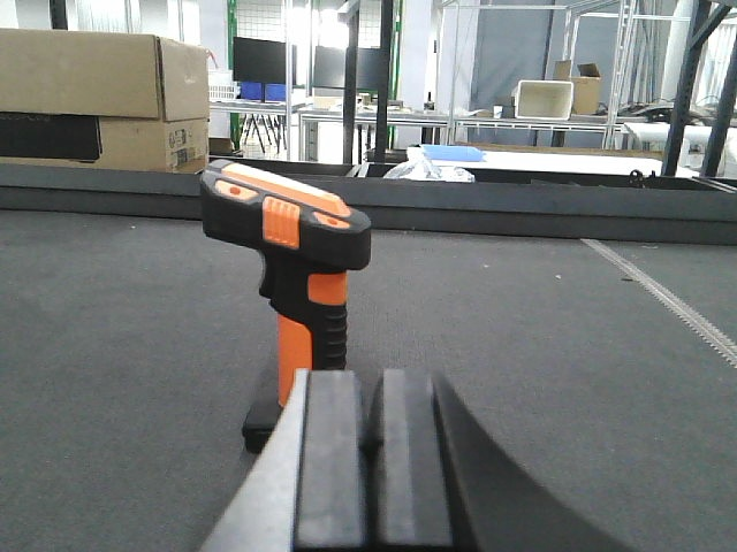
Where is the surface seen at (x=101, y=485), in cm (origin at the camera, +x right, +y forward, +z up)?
(-16.3, 35.2, -13.9)

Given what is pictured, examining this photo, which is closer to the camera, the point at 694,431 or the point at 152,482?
the point at 152,482

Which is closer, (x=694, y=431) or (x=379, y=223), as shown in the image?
(x=694, y=431)

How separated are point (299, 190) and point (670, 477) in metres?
0.30

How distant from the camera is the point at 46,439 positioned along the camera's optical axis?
393 millimetres

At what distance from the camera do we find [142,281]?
69.0 cm

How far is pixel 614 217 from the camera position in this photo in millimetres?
926

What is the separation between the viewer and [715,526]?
13.12 inches

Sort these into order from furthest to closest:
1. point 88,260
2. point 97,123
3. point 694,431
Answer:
point 97,123
point 88,260
point 694,431

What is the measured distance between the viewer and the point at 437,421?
9.8 centimetres

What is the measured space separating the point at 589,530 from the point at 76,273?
2.439 ft

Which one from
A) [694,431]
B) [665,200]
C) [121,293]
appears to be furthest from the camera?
[665,200]

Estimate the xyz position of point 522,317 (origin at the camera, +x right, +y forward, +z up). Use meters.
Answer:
(0.164, 0.616, -0.064)

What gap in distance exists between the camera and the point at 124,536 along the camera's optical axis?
31.5 centimetres

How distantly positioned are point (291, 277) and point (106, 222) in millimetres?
707

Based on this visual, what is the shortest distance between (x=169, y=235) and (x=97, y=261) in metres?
0.14

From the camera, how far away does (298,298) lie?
0.36m

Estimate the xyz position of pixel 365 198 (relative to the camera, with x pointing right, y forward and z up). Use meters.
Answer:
(-0.006, 0.948, 0.100)

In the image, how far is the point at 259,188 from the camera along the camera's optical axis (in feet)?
1.11

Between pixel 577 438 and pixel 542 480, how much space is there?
0.06 metres

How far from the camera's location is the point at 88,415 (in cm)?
42.2

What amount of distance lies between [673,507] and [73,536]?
344 millimetres

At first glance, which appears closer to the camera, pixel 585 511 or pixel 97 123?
pixel 585 511
